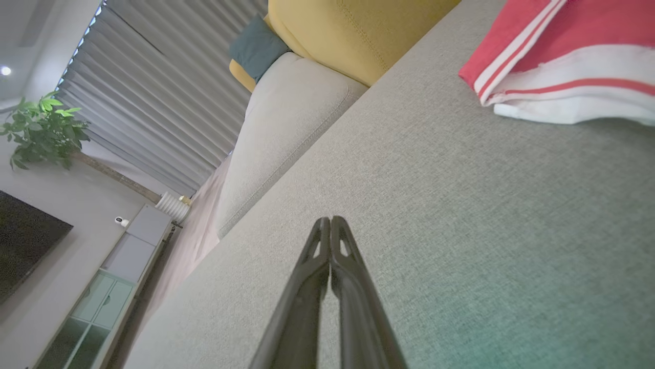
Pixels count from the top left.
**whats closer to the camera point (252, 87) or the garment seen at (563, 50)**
garment seen at (563, 50)

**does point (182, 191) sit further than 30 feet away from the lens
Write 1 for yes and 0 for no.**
0

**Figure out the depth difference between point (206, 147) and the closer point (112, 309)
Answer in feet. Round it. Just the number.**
6

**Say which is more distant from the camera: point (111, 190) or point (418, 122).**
point (111, 190)

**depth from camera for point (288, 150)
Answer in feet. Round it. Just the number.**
2

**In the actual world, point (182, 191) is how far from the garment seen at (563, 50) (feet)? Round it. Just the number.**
15

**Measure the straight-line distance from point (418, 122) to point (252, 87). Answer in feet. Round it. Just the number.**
9

